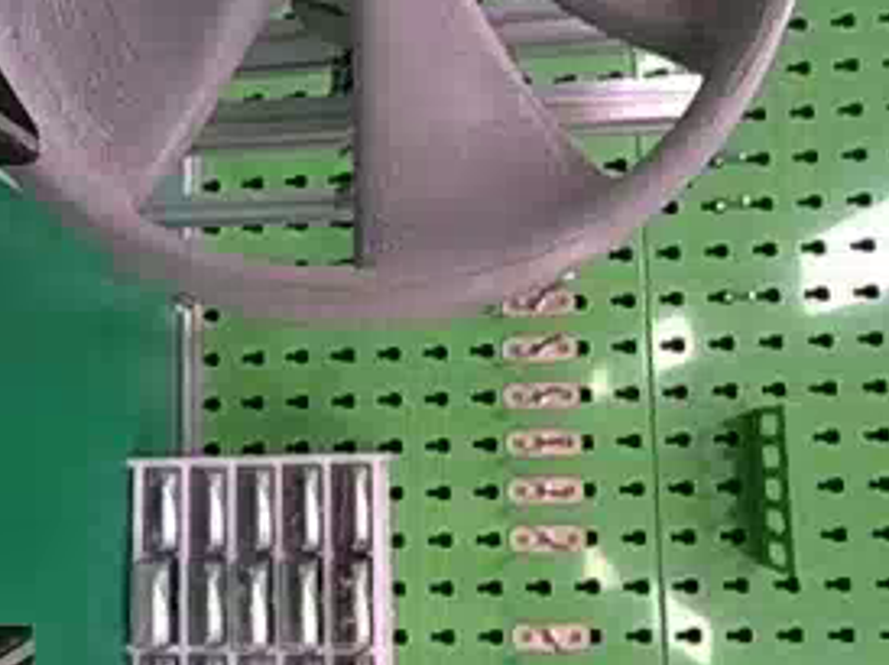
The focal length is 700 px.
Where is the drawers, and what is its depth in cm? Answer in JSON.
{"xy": [257, 647], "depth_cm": 57.8}
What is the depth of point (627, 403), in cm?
72.6
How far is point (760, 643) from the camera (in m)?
0.693
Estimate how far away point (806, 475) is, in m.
0.649
